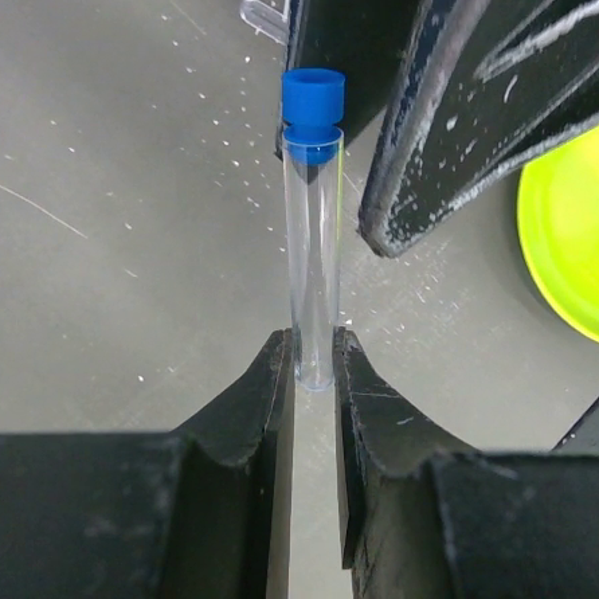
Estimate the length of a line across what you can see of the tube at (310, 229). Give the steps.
Actual size ≈ 1.2 cm
Endpoints: (288, 229), (339, 229)
Size in pixels = 339 − 288 = 51 px
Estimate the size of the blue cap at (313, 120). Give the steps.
Actual size ≈ 1.8 cm
Endpoints: (313, 69), (313, 163)
Size in pixels = 163 − 69 = 94 px
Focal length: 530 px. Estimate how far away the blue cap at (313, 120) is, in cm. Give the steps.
Depth = focal length × actual size ÷ size in pixels = 530 × 1.8 ÷ 94 = 10.1 cm
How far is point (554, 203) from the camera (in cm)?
28.7
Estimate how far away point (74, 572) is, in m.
0.03
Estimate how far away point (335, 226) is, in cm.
12.3
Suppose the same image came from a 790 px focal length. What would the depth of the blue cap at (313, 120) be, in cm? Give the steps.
Depth = focal length × actual size ÷ size in pixels = 790 × 1.8 ÷ 94 = 15.1 cm
